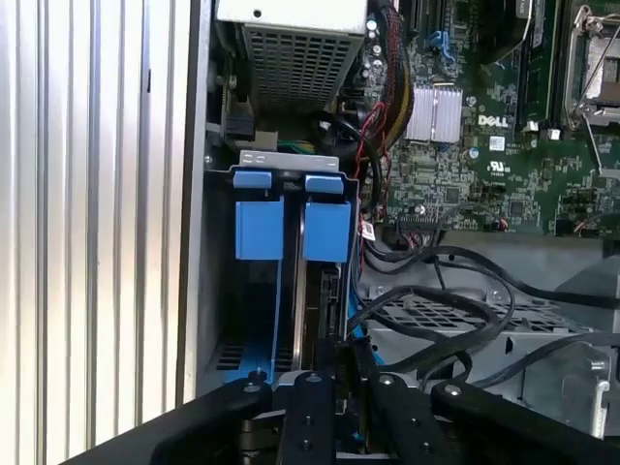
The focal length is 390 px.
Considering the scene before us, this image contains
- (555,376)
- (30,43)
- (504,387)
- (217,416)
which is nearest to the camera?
(217,416)

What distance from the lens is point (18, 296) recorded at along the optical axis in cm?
30.3

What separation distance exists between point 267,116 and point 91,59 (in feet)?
0.488

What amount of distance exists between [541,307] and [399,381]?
26.1cm

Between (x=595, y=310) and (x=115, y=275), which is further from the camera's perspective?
(x=115, y=275)

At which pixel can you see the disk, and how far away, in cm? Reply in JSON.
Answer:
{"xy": [320, 292], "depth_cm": 18.0}

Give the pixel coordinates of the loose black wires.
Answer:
(464, 339)

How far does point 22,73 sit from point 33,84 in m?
0.011

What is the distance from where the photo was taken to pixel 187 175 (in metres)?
0.156

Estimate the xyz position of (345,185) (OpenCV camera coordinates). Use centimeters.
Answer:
(1.6, -2.4, 17.5)

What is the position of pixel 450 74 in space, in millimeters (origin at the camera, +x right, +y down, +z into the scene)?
(114, -132, 308)

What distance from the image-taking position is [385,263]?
32.5 centimetres

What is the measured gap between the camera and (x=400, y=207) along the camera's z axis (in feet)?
1.029

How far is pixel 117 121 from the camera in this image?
305 mm

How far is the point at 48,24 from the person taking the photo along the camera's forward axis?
0.968 feet

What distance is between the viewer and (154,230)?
313mm

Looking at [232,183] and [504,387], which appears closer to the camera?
[232,183]

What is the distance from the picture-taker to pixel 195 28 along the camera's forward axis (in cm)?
15.0

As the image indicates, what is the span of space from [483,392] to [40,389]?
13.71 inches
